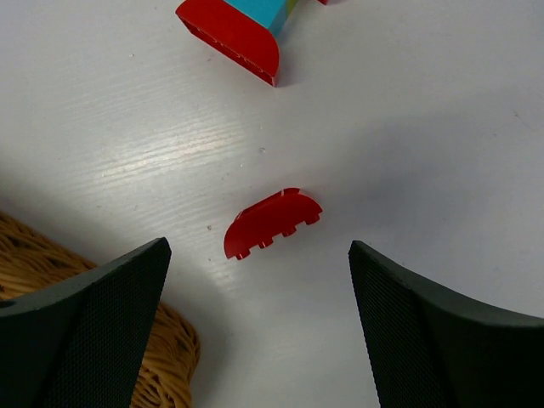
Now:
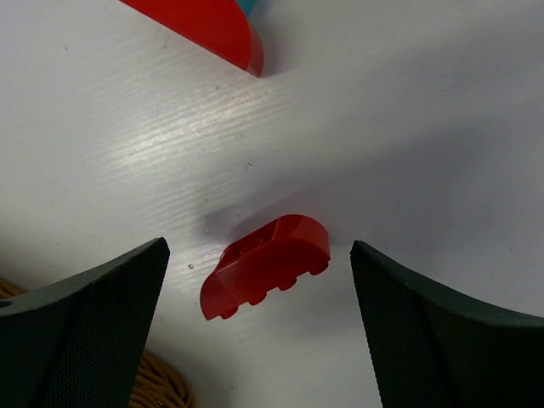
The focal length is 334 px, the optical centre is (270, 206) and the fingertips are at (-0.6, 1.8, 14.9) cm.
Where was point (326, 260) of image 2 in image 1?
[319, 212]
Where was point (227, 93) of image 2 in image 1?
[251, 96]
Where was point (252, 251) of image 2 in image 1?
[263, 206]
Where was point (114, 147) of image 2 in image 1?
[160, 130]
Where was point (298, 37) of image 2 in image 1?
[305, 63]
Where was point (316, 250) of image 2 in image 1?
[311, 203]
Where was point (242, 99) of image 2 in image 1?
[262, 101]
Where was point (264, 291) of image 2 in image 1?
[271, 237]
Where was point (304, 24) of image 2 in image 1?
[309, 55]
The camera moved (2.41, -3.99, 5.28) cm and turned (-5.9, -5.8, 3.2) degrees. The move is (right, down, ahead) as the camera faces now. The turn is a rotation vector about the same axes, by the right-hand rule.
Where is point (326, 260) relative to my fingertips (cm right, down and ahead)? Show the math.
Same point in image 1: (319, 212)
Lens distortion: small
Without the rotation = (319, 212) rotated by (5.9, 5.8, -3.2) degrees = (354, 174)
Shift in y = 174 - 260 = -86 px
Pixels from centre = 174 - 206 = -32 px
Depth = (focal length * move down - pixels from centre * move ahead) / shift = (334 * (-3.99) - (-32) * 5.28) / (-86) = (-1332.66 - (-168.96)) / (-86) = -1163.7 / (-86) = 13.5 cm
Right of the camera = (x - centre x) * depth / focal length = (326 - 270) * 13.5 / 334 = 2.3 cm
Down from the camera = (y - centre y) * depth / focal length = (260 - 206) * 13.5 / 334 = 2.2 cm
From the fingertips = (right, down, depth) - fingertips = (2.3, 2.2, 13.5) - (-0.6, 1.8, 14.9) = (2.9, 0.4, -1.4) cm
Between the fingers? maybe
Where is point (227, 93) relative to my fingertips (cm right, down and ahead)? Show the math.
Same point in image 1: (251, 96)
Lens distortion: small
Without the rotation = (251, 96) rotated by (5.9, 5.8, -3.2) degrees = (277, 57)
Shift in x = 277 - 227 = 50 px
Pixels from centre = 277 - 270 = 7 px
Depth = (focal length * move right - pixels from centre * move ahead) / shift = (334 * 2.41 - 7 * 5.28) / 50 = (804.94 - 36.96) / 50 = 767.98 / 50 = 15.4 cm
Right of the camera = (x - centre x) * depth / focal length = (227 - 270) * 15.4 / 334 = -2.0 cm
Down from the camera = (y - centre y) * depth / focal length = (93 - 206) * 15.4 / 334 = -5.2 cm
From the fingertips = (right, down, depth) - fingertips = (-2.0, -5.2, 15.4) - (-0.6, 1.8, 14.9) = (-1.4, -7.0, 0.5) cm
Between the fingers? no
